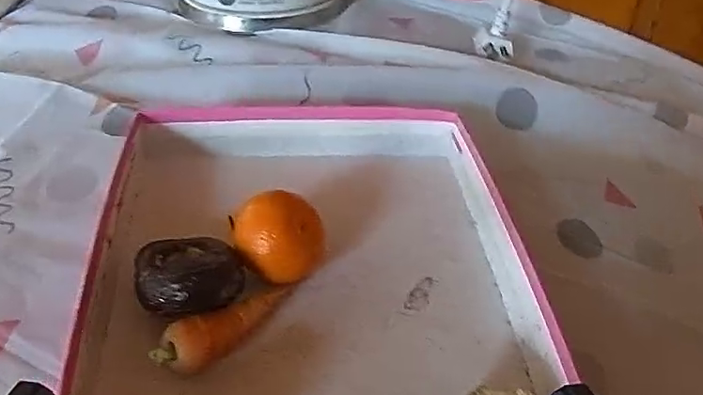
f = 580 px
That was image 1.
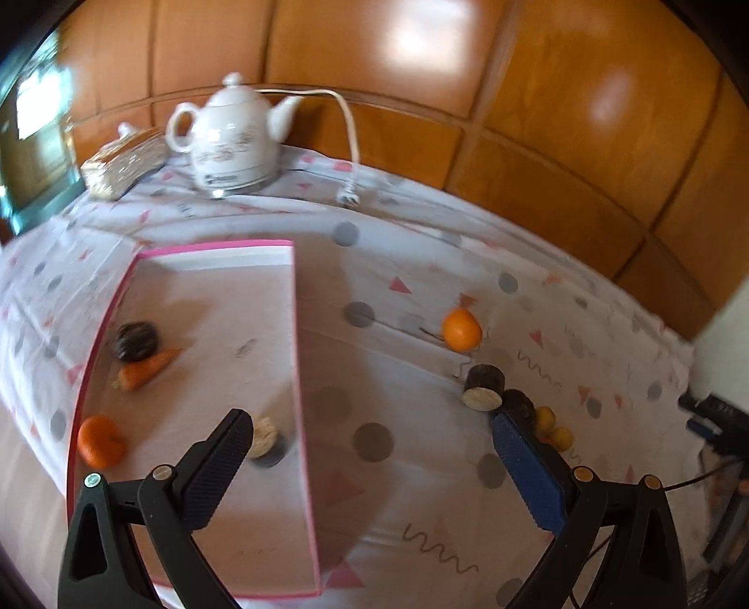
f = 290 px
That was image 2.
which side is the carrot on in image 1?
Left.

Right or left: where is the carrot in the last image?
Left.

